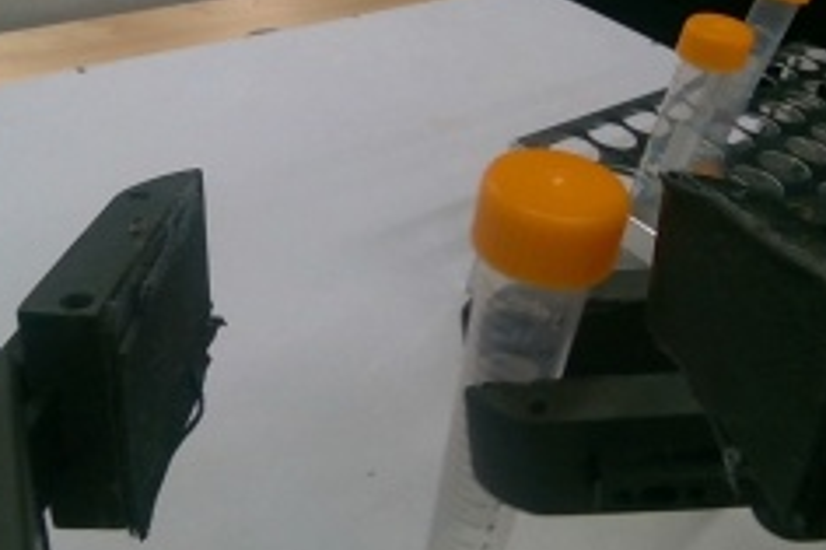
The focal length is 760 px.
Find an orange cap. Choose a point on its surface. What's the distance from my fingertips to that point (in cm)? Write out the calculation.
Where the fingertips would meet: at (417, 263), depth: about 11.4 cm
Orange cap: at (551, 197), depth: about 10.7 cm
Forward = object depth - fingertip depth = 10.7 - 11.4 = -0.7 cm
Right of the fingertips: about 1.8 cm
Down from the fingertips: about -1.0 cm
Distance = sqrt(forward^2 + right^2 + down^2) = sqrt((-0.7)^2 + 1.8^2 + (-1.0)^2) = 2.2 cm
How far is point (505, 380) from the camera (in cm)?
12.6
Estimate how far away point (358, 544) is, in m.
0.220
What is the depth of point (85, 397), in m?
0.074
